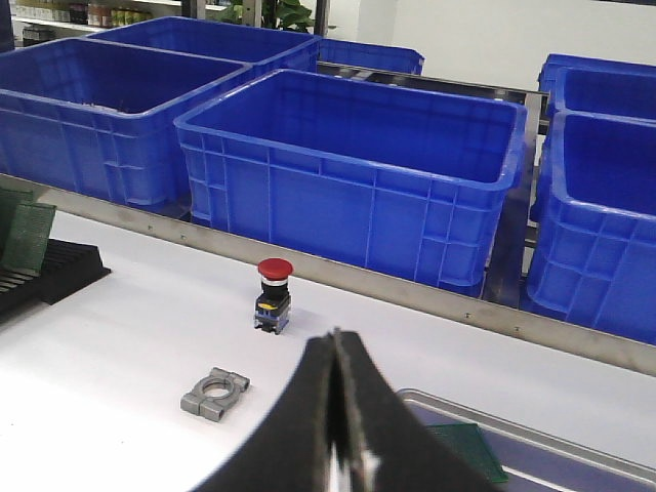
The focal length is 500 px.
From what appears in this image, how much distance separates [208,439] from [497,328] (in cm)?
34.2

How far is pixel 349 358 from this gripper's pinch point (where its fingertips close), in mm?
20

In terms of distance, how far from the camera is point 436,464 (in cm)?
6.7

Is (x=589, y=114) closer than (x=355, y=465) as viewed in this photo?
No

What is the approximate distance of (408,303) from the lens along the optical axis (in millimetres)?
613

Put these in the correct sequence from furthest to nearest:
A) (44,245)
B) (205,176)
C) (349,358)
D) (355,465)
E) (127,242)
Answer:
(127,242) → (205,176) → (44,245) → (349,358) → (355,465)

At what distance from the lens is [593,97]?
921 millimetres

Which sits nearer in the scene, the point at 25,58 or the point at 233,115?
the point at 233,115

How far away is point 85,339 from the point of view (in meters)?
0.504

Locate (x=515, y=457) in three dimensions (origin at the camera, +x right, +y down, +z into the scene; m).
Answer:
(0.151, 0.183, 0.418)

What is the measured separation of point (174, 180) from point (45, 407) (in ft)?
1.267

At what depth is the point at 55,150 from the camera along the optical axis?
75.1 centimetres

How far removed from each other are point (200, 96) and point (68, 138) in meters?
0.198

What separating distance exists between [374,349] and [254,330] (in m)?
0.130

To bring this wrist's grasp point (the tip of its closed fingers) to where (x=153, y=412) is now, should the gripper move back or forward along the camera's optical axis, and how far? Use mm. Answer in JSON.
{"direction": "forward", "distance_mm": 310}

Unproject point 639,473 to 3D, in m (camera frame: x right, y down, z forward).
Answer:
(0.248, 0.192, 0.408)

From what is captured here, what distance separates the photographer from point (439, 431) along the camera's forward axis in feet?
1.424

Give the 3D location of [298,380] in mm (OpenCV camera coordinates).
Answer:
(-6, 26, 92)

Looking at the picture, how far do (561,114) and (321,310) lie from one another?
1.431 feet

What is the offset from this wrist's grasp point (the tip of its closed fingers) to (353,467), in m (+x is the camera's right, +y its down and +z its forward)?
(0.002, 0.001, -0.047)

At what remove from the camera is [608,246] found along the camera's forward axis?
19.66 inches

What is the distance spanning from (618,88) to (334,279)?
2.162 ft

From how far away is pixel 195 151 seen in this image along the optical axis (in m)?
0.641

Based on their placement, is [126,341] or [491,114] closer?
[126,341]

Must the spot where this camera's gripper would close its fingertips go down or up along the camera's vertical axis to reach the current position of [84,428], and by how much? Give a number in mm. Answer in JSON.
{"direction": "down", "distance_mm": 123}

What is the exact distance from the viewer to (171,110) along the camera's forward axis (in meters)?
0.687

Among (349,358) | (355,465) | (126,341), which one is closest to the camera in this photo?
(355,465)
